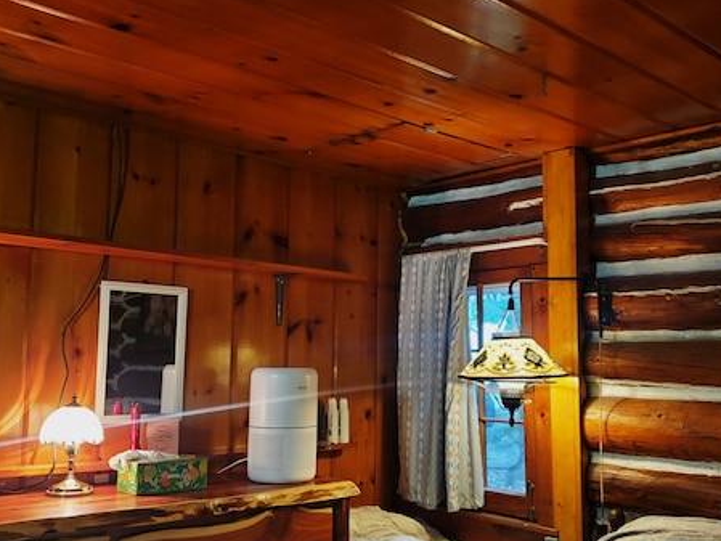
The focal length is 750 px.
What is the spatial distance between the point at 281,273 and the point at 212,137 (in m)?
0.61

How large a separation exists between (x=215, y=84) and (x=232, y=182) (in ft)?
2.35

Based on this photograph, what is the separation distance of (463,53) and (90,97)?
1257 mm

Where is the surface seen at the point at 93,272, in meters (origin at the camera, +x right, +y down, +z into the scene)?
(-0.93, 0.01, 2.65)

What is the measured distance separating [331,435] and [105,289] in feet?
3.63

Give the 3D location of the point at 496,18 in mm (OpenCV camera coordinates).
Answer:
(341, -628, 1899)

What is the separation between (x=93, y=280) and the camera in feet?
8.70

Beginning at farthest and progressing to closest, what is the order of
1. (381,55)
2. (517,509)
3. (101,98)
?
(517,509), (101,98), (381,55)

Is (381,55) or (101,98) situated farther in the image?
(101,98)

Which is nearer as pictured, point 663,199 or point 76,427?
point 76,427

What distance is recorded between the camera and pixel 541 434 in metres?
2.98

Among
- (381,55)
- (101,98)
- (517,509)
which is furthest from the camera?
(517,509)

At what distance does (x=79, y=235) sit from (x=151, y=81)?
24.3 inches

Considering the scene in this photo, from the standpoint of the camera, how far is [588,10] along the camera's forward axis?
184cm

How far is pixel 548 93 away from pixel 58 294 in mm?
1744

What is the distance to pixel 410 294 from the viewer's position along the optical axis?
3.46 meters

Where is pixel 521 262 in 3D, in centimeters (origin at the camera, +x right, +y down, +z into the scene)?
(67, -3, 314)

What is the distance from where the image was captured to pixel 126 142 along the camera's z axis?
2.78m

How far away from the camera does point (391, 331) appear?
3584mm

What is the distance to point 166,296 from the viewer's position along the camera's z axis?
9.22 feet

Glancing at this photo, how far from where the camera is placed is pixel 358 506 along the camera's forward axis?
3350 millimetres

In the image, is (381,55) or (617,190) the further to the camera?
(617,190)

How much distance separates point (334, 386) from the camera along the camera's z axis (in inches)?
131
